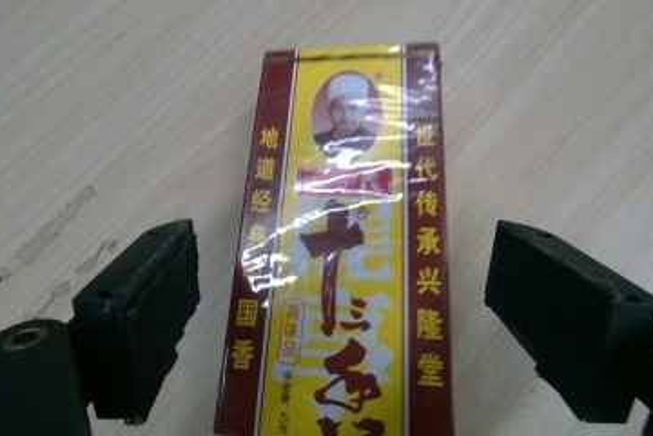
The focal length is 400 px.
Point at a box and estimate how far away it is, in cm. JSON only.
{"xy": [336, 369], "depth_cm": 9.8}
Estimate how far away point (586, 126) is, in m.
0.14
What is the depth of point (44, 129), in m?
0.18
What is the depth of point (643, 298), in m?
0.06
